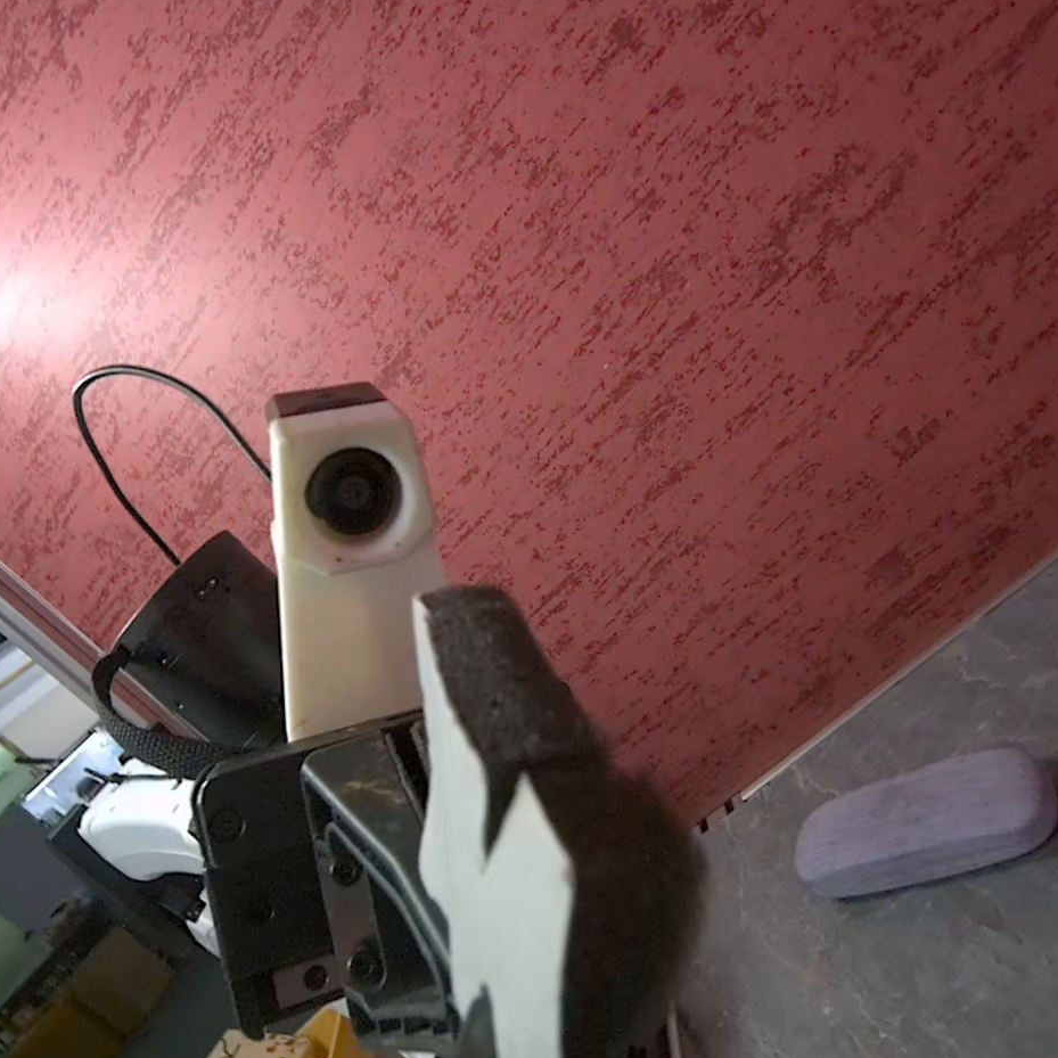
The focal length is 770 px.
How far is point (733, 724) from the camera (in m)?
0.724
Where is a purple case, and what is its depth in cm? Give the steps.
Location: (926, 823)
Edges: (796, 858), (1054, 789)
Apparent size = sqrt((1054 - 796)**2 + (858 - 789)**2) = 267 px
Actual size ~ 15.4 cm
Depth = focal length * actual size / apparent size = 770 * 15.4 / 267 = 44.4 cm
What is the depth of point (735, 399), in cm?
62.4
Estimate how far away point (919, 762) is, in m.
0.541
